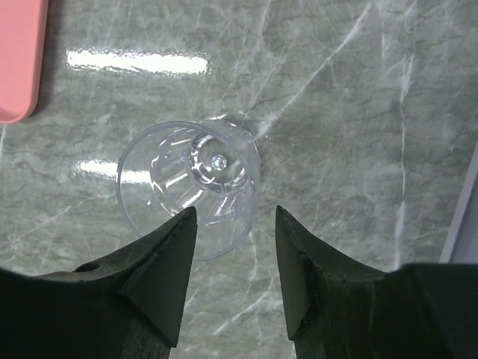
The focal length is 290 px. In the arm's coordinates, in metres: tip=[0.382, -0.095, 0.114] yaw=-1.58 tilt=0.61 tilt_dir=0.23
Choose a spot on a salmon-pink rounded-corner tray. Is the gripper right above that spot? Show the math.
Salmon-pink rounded-corner tray: at (22, 16)
Where the gripper would land: (259, 166)
Offset right in the picture ≈ -0.194 m
Offset up in the picture ≈ 0.119 m
Picture right, in the arm's axes = (cos(yaw), sin(yaw)) = (cos(-1.58), sin(-1.58)) = (-0.009, -1.000)
Picture up, in the arm's axes = (-sin(yaw), cos(yaw)) = (1.000, -0.009)
Move = offset right × picture right + offset up × picture up = -0.194 × (-0.009, -1.000) + 0.119 × (1.000, -0.009) = (0.121, 0.193) m
Goal = tip + move = (0.382, -0.095) + (0.121, 0.193) = (0.503, 0.098) m
Distance to move = √(0.121² + 0.193²) = 0.228 m
Lined up (within 0.02 m)? 0.228 ≥ 0.02, so no
